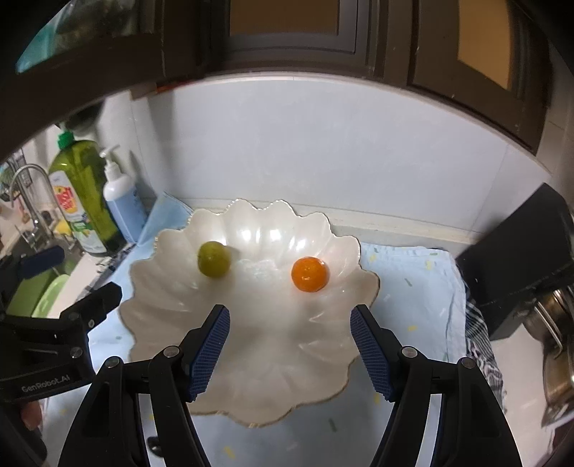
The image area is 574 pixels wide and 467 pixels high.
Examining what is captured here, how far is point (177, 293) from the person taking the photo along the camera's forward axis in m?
0.257

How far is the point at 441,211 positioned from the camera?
29.7cm

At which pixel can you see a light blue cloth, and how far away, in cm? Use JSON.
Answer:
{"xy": [413, 297], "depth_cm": 26.9}

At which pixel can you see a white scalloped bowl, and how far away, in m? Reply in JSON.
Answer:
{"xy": [251, 388], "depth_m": 0.177}

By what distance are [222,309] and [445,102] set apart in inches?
15.16

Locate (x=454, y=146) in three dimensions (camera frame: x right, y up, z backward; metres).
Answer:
(0.228, 0.139, -0.219)

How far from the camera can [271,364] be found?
0.210 metres

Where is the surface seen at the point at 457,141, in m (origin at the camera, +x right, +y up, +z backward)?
(0.230, 0.145, -0.213)

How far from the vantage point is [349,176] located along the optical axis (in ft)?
0.941

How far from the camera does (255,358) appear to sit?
215 millimetres

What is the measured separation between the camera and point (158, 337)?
0.194 meters

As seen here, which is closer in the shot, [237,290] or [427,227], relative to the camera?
[237,290]

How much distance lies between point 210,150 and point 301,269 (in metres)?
0.207

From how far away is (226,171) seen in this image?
0.987ft

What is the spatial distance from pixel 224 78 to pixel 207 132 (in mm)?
80

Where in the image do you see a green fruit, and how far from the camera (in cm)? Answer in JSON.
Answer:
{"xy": [213, 259], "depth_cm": 26.4}

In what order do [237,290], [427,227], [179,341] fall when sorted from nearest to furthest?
[179,341] → [237,290] → [427,227]

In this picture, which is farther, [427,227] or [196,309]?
[427,227]

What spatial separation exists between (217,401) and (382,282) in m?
0.251

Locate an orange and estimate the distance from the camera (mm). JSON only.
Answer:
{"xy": [309, 274], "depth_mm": 261}

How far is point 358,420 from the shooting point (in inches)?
6.58
